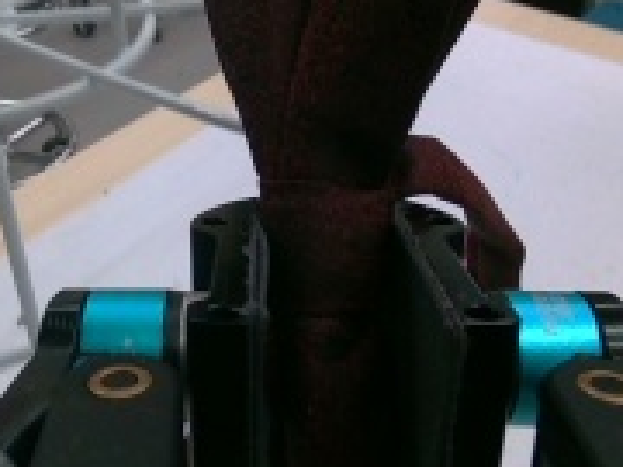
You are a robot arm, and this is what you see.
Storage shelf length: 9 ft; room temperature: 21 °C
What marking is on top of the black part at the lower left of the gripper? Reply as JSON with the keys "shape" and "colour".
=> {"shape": "ring", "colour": "bronze"}
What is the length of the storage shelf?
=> The storage shelf is 9 ft long.
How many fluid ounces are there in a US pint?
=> There are 16 US fluid ounces in a US pint.
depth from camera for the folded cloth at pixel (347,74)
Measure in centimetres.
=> Around 8.8 centimetres
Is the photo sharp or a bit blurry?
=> The photo is a bit blurry, with little fine detail.
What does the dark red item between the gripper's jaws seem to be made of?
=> Woven fabric
